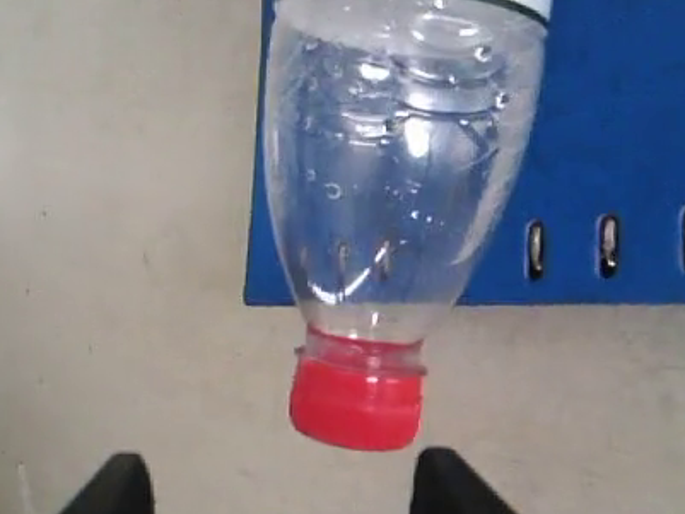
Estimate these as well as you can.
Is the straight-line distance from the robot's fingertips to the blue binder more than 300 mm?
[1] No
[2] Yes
[1]

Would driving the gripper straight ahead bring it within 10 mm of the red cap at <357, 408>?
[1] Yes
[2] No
[2]

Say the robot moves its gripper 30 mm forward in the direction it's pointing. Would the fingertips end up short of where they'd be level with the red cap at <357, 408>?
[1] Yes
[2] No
[1]

